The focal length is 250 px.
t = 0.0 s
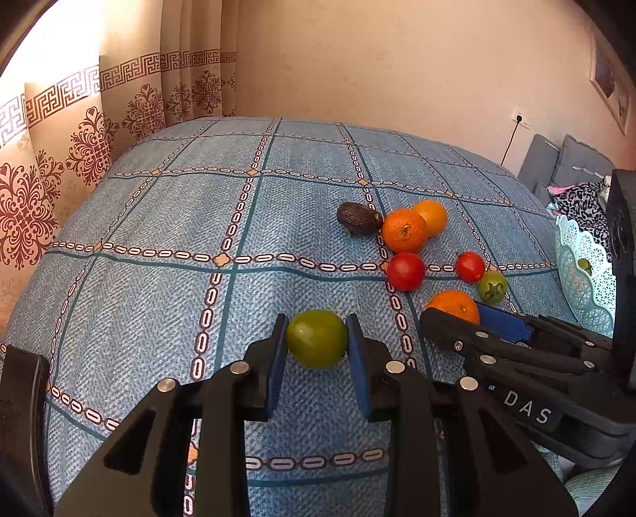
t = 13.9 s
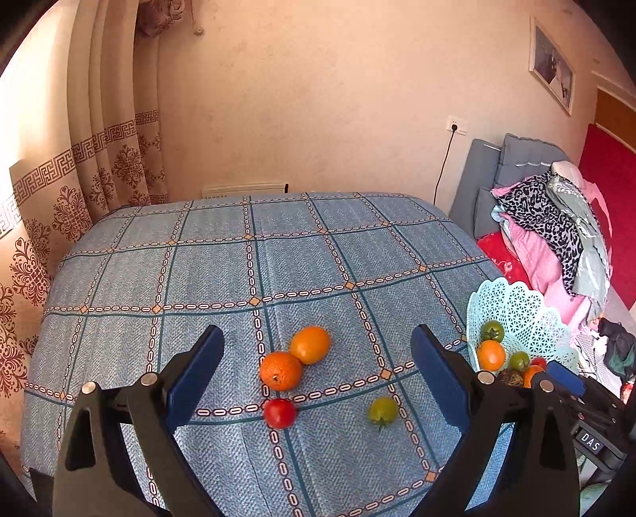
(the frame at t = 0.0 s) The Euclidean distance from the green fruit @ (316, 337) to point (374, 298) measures 7 centimetres.
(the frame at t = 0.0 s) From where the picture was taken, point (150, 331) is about 12 centimetres away.
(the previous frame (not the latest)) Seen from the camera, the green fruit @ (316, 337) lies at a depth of 10 centimetres.
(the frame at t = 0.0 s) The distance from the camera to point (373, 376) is 8 centimetres.
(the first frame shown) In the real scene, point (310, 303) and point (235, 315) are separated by 5 centimetres, point to point.
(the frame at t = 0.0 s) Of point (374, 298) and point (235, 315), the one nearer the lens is point (235, 315).
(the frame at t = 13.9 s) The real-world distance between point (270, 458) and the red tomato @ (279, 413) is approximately 5 centimetres.
